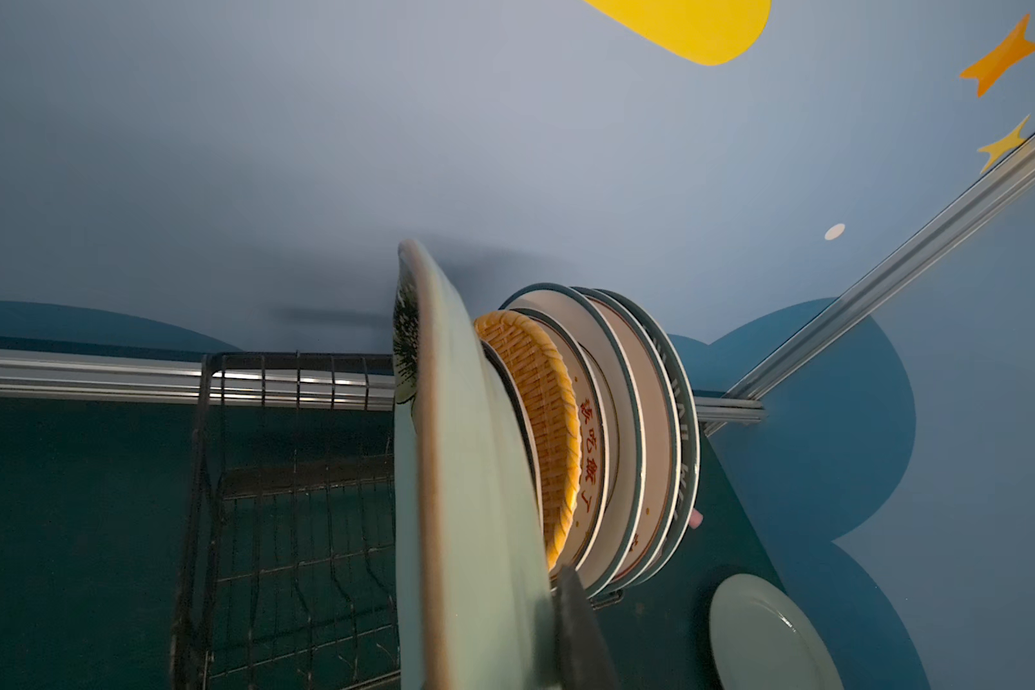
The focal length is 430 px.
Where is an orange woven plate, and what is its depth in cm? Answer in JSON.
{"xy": [544, 427], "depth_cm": 25.4}
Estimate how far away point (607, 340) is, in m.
0.260
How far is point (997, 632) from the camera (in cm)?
53.7
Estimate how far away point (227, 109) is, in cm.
31.0
